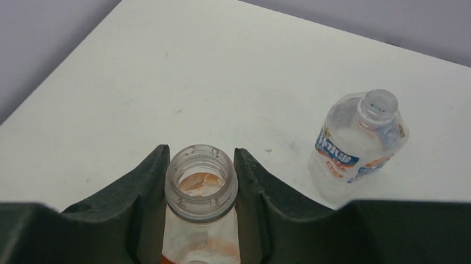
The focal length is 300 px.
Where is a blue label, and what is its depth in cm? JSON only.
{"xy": [345, 161], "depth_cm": 29.3}
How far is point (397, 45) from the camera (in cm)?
51.9
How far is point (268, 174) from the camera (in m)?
0.107
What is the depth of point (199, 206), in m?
0.120
